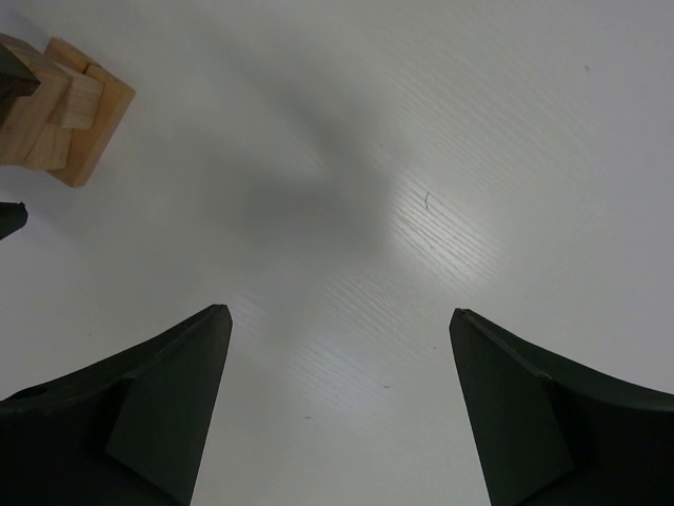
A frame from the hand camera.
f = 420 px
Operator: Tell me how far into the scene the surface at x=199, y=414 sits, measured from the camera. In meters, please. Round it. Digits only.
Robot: 0.12
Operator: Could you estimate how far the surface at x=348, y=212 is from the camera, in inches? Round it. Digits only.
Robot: 11
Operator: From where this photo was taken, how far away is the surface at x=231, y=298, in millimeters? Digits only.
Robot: 299
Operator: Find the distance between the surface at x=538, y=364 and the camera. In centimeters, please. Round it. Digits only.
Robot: 9
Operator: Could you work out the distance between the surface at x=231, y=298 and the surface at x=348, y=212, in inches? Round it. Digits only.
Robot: 4
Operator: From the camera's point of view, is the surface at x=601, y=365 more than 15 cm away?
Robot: Yes.
